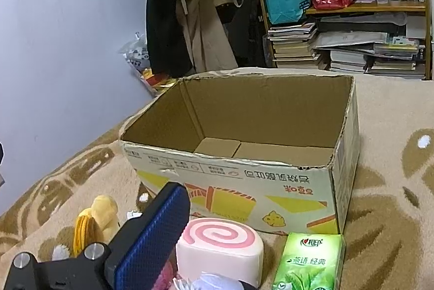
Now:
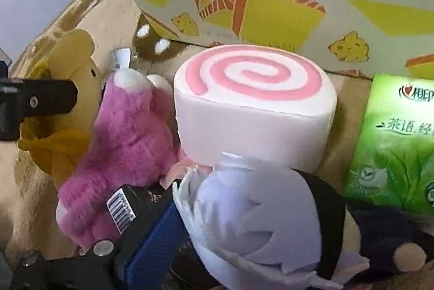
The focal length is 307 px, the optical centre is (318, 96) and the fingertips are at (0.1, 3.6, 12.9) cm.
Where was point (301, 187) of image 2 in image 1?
[237, 283]
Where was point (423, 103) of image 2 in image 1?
[314, 247]
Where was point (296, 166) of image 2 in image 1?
[240, 279]
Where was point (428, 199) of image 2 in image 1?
out of view
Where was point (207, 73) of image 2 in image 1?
[193, 233]
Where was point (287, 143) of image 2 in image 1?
[236, 269]
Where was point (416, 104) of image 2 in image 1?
[310, 248]
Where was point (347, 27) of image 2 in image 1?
[269, 208]
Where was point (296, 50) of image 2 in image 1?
[243, 220]
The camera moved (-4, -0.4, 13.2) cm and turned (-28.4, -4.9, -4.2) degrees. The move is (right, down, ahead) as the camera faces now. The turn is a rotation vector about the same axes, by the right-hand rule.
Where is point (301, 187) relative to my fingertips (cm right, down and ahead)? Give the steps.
Match in image 1: (237, 283)
Lens distortion: too large to triangulate
Estimated depth: about 9.6 cm
Right of the camera = (x - centre x) * depth / focal length = (301 - 318) * 9.6 / 307 = -0.5 cm
Down from the camera = (y - centre y) * depth / focal length = (187 - 96) * 9.6 / 307 = 2.8 cm
From the fingertips = (right, down, depth) - fingertips = (-0.5, 2.8, 9.6) - (0.1, 3.6, 12.9) = (-0.6, -0.8, -3.3) cm
Is that point where the fingertips would close? maybe
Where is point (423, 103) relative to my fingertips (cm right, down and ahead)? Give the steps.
Match in image 1: (314, 247)
Lens distortion: too large to triangulate
Estimated depth: about 15.0 cm
Right of the camera: about 5.4 cm
Down from the camera: about 0.3 cm
From the fingertips = (right, down, depth) - fingertips = (5.4, 0.3, 15.0) - (0.1, 3.6, 12.9) = (5.3, -3.3, 2.1) cm
Is that point where the fingertips would close? no
